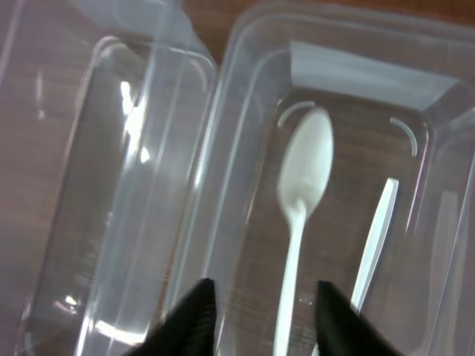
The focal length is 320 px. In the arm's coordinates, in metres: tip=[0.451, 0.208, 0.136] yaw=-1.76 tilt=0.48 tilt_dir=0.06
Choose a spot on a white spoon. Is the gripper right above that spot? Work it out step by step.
White spoon: pixel (304, 176)
Where the gripper would land: (291, 231)
Error right in the image ≈ 0.010 m
Error up in the image ≈ 0.041 m
Image right, in the arm's axes = (cos(yaw), sin(yaw)) = (cos(-1.76), sin(-1.76)) = (-0.188, -0.982)
Image up, in the arm's axes = (-sin(yaw), cos(yaw)) = (0.982, -0.188)
Move = error right · image right + error up · image up = 0.010 · (-0.188, -0.982) + 0.041 · (0.982, -0.188) = (0.038, -0.018) m
Goal = tip + move = (0.451, 0.208) + (0.038, -0.018) = (0.489, 0.190) m
Distance to move = √(0.038² + (-0.018)²) = 0.042 m
Lined up (within 0.02 m)? 0.042 ≥ 0.02, so no
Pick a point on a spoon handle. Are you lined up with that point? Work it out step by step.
Spoon handle: pixel (298, 216)
Where the gripper would land: (291, 231)
Error right in the image ≈ 0.005 m
Error up in the image ≈ 0.012 m
Image right, in the arm's axes = (cos(yaw), sin(yaw)) = (cos(-1.76), sin(-1.76)) = (-0.188, -0.982)
Image up, in the arm's axes = (-sin(yaw), cos(yaw)) = (0.982, -0.188)
Move = error right · image right + error up · image up = 0.005 · (-0.188, -0.982) + 0.012 · (0.982, -0.188) = (0.011, -0.007) m
Goal = tip + move = (0.451, 0.208) + (0.011, -0.007) = (0.462, 0.201) m
Distance to move = √(0.011² + (-0.007)²) = 0.013 m
Lined up (within 0.02 m)? 0.013 < 0.02, so yes
